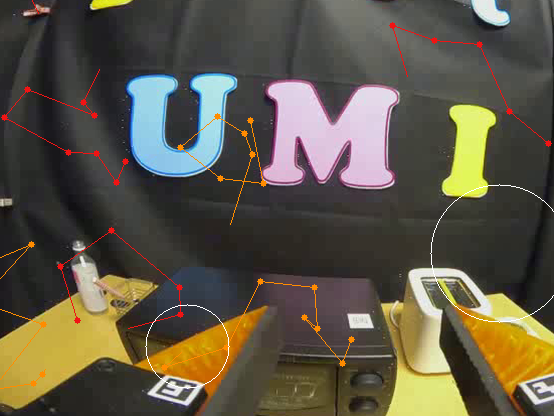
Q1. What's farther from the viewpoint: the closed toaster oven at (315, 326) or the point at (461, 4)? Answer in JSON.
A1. {"value": "point at (461, 4)"}

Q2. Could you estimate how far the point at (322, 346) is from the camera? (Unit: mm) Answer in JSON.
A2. {"value_mm": 317}

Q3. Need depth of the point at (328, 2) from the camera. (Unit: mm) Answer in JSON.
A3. {"value_mm": 738}

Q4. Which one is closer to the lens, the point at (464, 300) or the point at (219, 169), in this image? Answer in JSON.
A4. {"value": "point at (464, 300)"}

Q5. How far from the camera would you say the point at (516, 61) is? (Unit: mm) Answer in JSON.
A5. {"value_mm": 746}

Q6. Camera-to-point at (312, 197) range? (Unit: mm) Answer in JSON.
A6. {"value_mm": 858}

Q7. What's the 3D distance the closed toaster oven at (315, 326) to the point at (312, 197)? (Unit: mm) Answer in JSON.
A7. {"value_mm": 539}

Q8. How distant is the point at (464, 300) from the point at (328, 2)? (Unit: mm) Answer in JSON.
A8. {"value_mm": 897}

